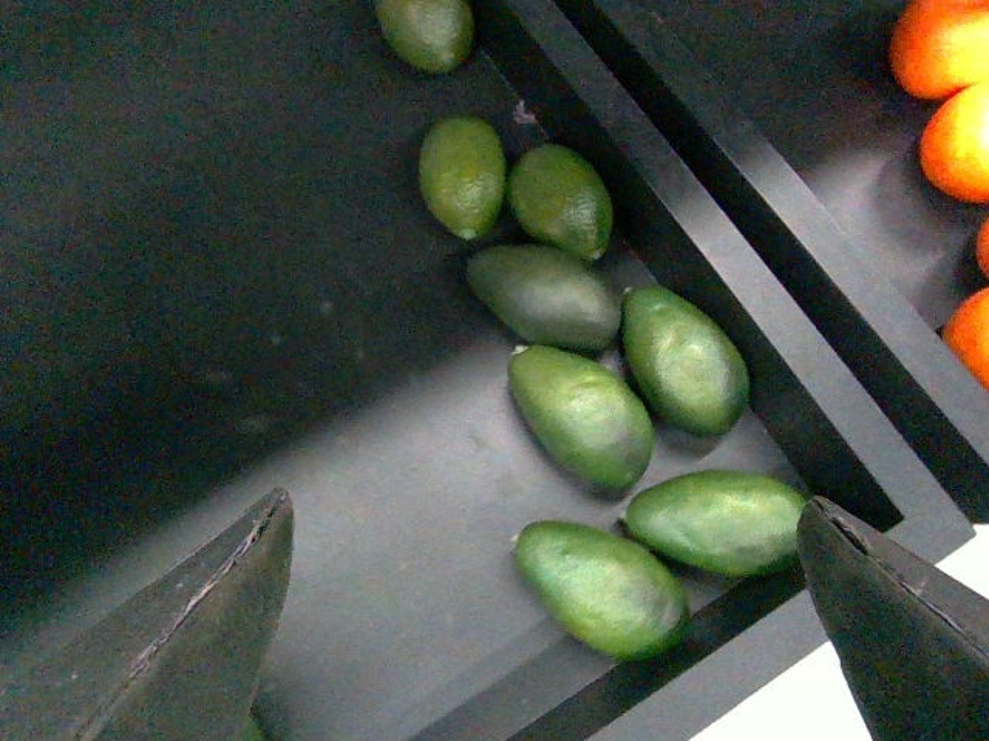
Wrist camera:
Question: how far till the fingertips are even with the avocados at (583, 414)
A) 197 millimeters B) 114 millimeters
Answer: A

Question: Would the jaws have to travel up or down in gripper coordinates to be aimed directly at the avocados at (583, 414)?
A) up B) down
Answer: B

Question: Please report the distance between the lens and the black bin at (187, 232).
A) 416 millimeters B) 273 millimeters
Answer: A

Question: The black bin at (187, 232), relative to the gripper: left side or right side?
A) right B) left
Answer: B

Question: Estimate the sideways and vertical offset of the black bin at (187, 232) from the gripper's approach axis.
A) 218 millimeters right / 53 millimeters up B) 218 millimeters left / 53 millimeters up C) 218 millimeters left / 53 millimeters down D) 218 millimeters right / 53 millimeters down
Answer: C

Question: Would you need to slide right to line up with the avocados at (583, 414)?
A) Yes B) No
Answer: A

